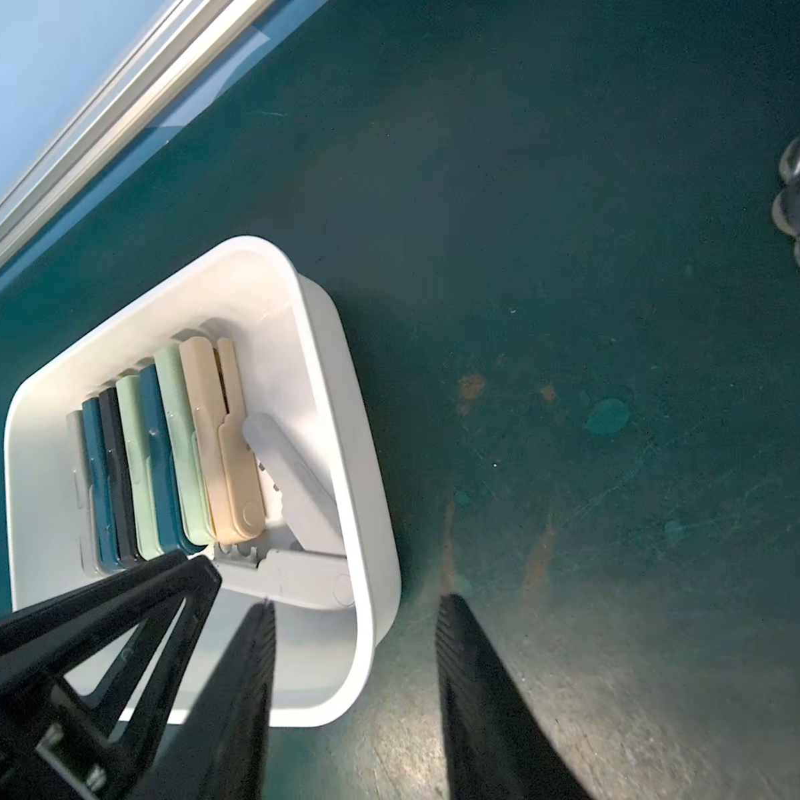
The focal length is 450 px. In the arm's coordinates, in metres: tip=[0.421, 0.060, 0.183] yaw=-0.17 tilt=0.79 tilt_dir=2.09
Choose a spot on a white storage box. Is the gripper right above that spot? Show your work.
White storage box: at (241, 295)
Where the gripper would land: (518, 525)
Gap right in the picture ≈ -0.168 m
Gap up in the picture ≈ 0.134 m
Picture right, in the arm's axes = (cos(yaw), sin(yaw)) = (cos(-0.17), sin(-0.17)) = (0.986, -0.169)
Picture up, in the arm's axes = (-sin(yaw), cos(yaw)) = (0.169, 0.986)
Move = gap right × picture right + gap up × picture up = -0.168 × (0.986, -0.169) + 0.134 × (0.169, 0.986) = (-0.143, 0.161) m
Target = tip + move = (0.421, 0.060) + (-0.143, 0.161) = (0.278, 0.221) m
Length of the move = √((-0.143)² + 0.161²) = 0.215 m
Lined up (within 0.02 m)? 0.215 ≥ 0.02, so no
